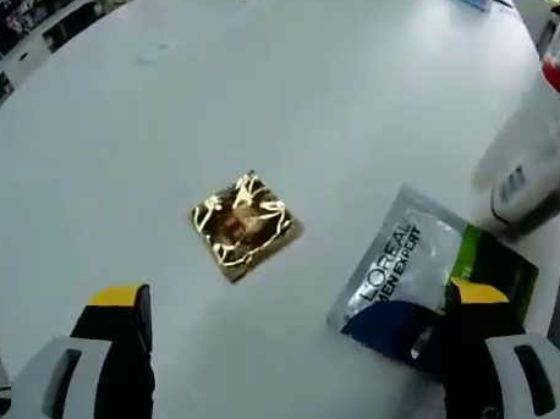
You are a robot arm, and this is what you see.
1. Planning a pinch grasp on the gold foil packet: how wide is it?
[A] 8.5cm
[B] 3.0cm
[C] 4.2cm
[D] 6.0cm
[D] 6.0cm
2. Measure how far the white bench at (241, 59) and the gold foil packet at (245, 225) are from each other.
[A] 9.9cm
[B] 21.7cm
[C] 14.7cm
[B] 21.7cm
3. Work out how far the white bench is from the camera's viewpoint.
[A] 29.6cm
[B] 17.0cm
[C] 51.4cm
[A] 29.6cm
